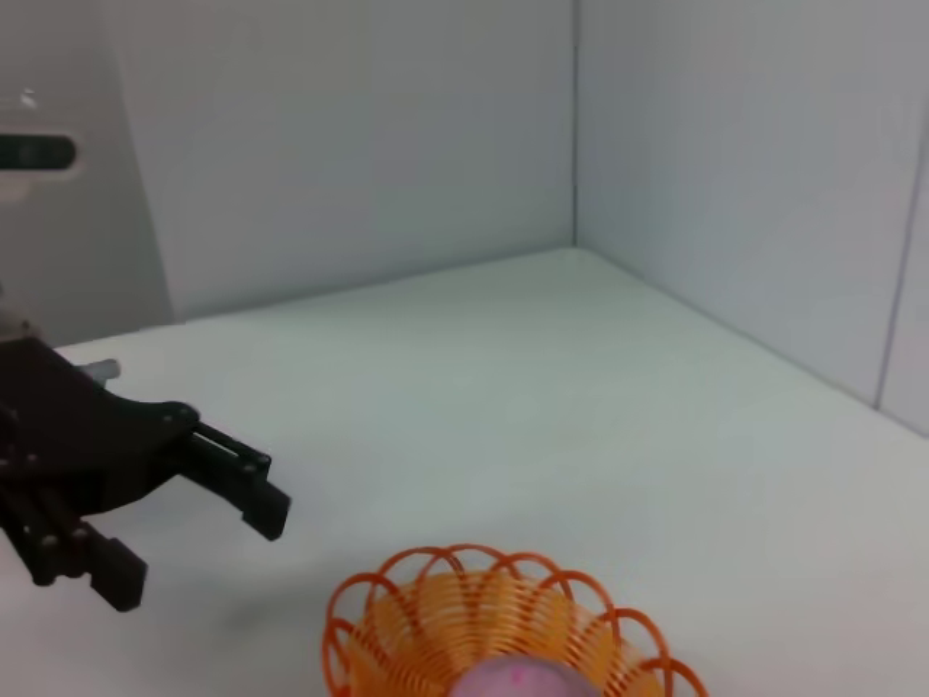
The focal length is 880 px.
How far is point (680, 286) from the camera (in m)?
0.736
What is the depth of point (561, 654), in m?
0.371
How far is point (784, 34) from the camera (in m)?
0.577
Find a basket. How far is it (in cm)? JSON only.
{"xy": [423, 617], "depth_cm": 39.3}
